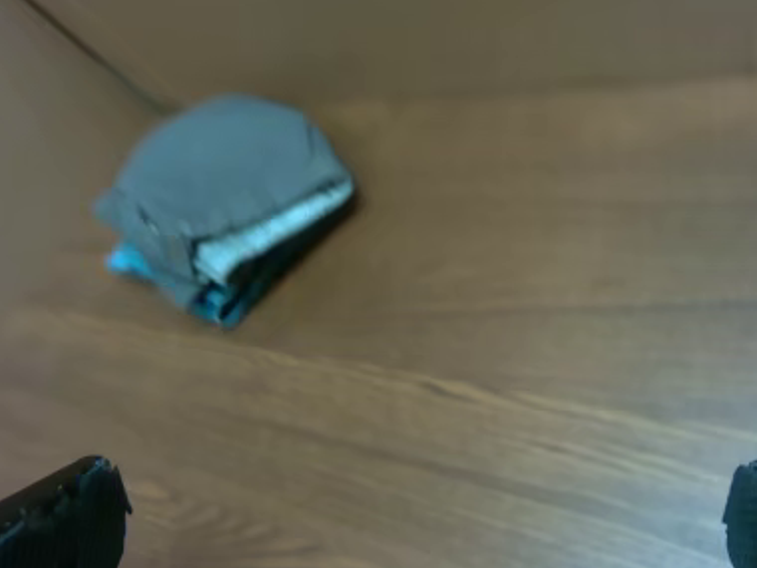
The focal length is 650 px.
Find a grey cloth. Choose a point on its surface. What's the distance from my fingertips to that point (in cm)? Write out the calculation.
Where the fingertips would meet: at (423, 493), depth ≈ 9.5 cm
Grey cloth: at (238, 158), depth ≈ 76.9 cm
Forward = object depth − fingertip depth = 76.9 − 9.5 = 67.4 cm
Right of the fingertips ≈ -22.2 cm
Down from the fingertips ≈ -15.1 cm
Total distance = √(forward² + right² + down²) = √(67.4² + (-22.2)² + (-15.1)²) = 72.6 cm
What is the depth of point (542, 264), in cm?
61.7
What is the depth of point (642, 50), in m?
0.666
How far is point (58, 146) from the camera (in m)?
0.991
